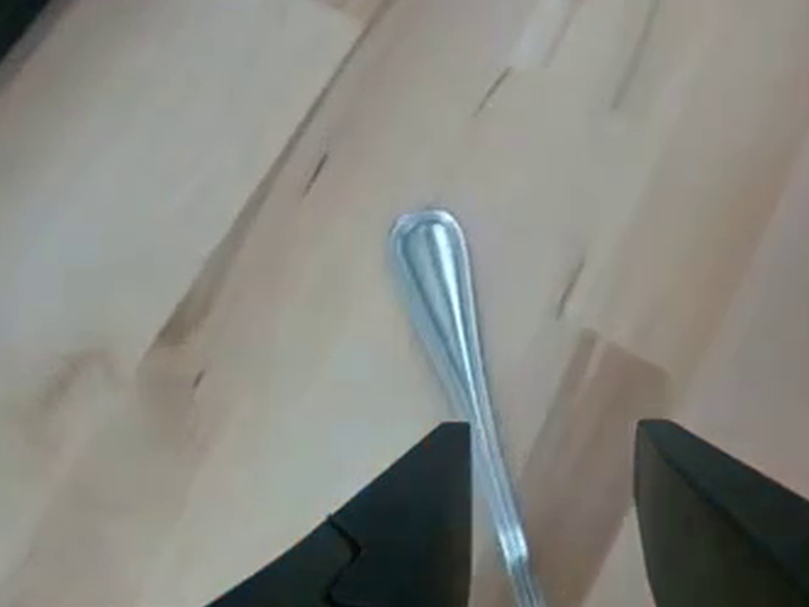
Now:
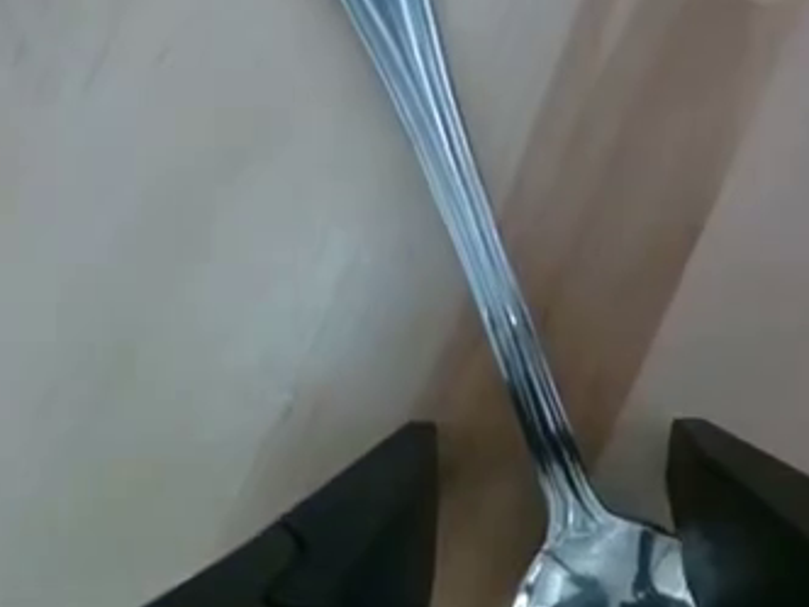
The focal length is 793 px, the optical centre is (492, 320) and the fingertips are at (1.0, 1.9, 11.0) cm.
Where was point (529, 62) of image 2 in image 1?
[537, 397]
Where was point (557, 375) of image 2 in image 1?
[542, 586]
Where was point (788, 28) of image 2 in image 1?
[685, 387]
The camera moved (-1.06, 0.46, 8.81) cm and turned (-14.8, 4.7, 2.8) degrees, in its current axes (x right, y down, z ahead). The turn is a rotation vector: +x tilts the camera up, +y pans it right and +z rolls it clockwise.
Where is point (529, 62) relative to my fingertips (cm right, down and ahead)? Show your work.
Match in image 1: (537, 397)
Lens distortion: small
With the camera's turn undone = (537, 397) rotated by (14.8, -4.7, -2.8) degrees = (470, 190)
Disparity in y = 190 - 62 = 128 px
Pixels from centre = 190 - 320 = -130 px
Depth = (focal length * move down - pixels from centre * move ahead) / disparity = (793 * 0.46 - (-130) * 8.81) / 128 = (364.78 - (-1145.3)) / 128 = 1510.08 / 128 = 11.8 cm
Right of the camera = (x - centre x) * depth / focal length = (529 - 492) * 11.8 / 793 = 0.6 cm
Down from the camera = (y - centre y) * depth / focal length = (62 - 320) * 11.8 / 793 = -3.8 cm
Offset = (right, down, depth) - fingertips = (0.6, -3.8, 11.8) - (1.0, 1.9, 11.0) = (-0.4, -5.7, 0.8) cm
Would closing now pinch that exact spot? no
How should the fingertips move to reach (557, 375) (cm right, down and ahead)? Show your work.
Match in image 1: (542, 586)
Lens distortion: small
With the camera's turn undone = (542, 586) rotated by (14.8, -4.7, -2.8) degrees = (483, 370)
Disparity in x = 483 - 557 = -74 px
Pixels from centre = 483 - 492 = -9 px
Depth = (focal length * move right - pixels from centre * move ahead) / disparity = (793 * (-1.06) - (-9) * 8.81) / (-74) = (-840.58 - (-79.29)) / (-74) = -761.29 / (-74) = 10.3 cm
Right of the camera = (x - centre x) * depth / focal length = (557 - 492) * 10.3 / 793 = 0.8 cm
Down from the camera = (y - centre y) * depth / focal length = (375 - 320) * 10.3 / 793 = 0.7 cm
Offset = (right, down, depth) - fingertips = (0.8, 0.7, 10.3) - (1.0, 1.9, 11.0) = (-0.2, -1.2, -0.7) cm
Would closing now pinch that exact spot? maybe
